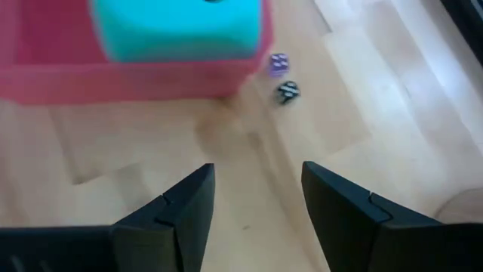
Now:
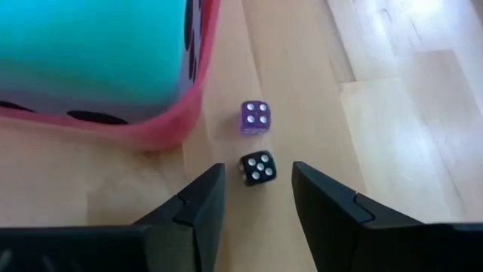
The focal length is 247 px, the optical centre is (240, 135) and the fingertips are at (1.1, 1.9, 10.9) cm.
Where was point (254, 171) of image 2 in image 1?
[285, 92]
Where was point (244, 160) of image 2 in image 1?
[278, 87]
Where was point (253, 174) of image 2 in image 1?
[285, 93]
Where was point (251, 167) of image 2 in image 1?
[283, 90]
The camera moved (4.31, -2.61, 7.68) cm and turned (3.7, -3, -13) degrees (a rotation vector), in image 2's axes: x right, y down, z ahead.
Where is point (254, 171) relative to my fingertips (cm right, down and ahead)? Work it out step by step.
Same point in image 1: (285, 92)
Lens distortion: small
Without the rotation = (285, 92) rotated by (-3.7, 3, 13) degrees = (305, 120)
Shift in x = 305 - 254 = 51 px
Pixels from centre = 305 - 240 = 65 px
Depth = (focal length × move right - pixels from centre × move ahead) / shift = (247 × 4.31 - 65 × 7.68) / 51 = (1064.57 - 499.2) / 51 = 565.37 / 51 = 11.1 cm
Right of the camera = (x - centre x) × depth / focal length = (254 - 240) × 11.1 / 247 = 0.6 cm
Down from the camera = (y - centre y) × depth / focal length = (171 - 135) × 11.1 / 247 = 1.6 cm
Offset = (right, down, depth) - fingertips = (0.6, 1.6, 11.1) - (1.1, 1.9, 10.9) = (-0.5, -0.3, 0.2) cm
Between the fingers? yes
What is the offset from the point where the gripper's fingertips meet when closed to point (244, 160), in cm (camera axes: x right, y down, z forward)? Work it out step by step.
Same point in image 1: (278, 87)
Lens distortion: small
Without the rotation = (278, 87) rotated by (-3.7, 3, 13) degrees = (299, 114)
Shift in x = 299 - 244 = 55 px
Pixels from centre = 299 - 240 = 59 px
Depth = (focal length × move right - pixels from centre × move ahead) / shift = (247 × 4.31 - 59 × 7.68) / 55 = (1064.57 - 453.12) / 55 = 611.45 / 55 = 11.1 cm
Right of the camera = (x - centre x) × depth / focal length = (244 - 240) × 11.1 / 247 = 0.2 cm
Down from the camera = (y - centre y) × depth / focal length = (160 - 135) × 11.1 / 247 = 1.1 cm
Offset = (right, down, depth) - fingertips = (0.2, 1.1, 11.1) - (1.1, 1.9, 10.9) = (-0.9, -0.8, 0.2) cm
Between the fingers? yes
